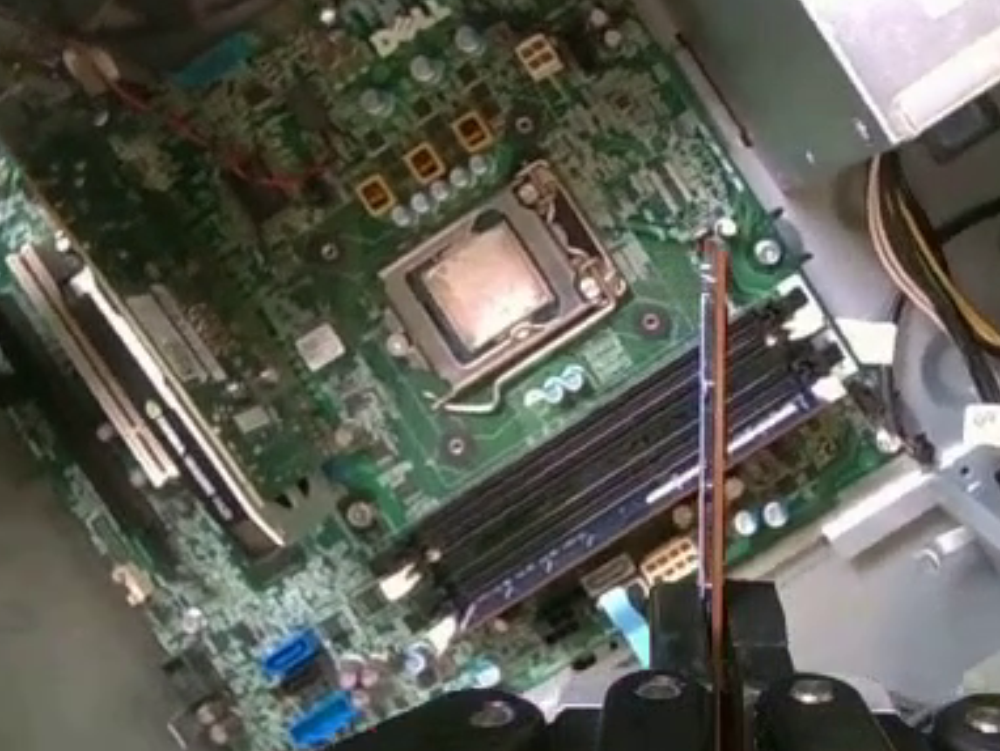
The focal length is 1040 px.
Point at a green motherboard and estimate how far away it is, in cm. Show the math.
Location: (393, 234)
Edges: (61, 490), (698, 102)
Span in pixels = √((698 - 61)² + (490 - 102)²) = 746 px
Physical span ≈ 24.4 cm
Distance = focal length × physical span / span in pixels = 1040 × 24.4 / 746 = 34.0 cm
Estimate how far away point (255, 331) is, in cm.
32.5
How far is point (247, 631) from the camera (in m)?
0.34
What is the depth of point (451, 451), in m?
0.34
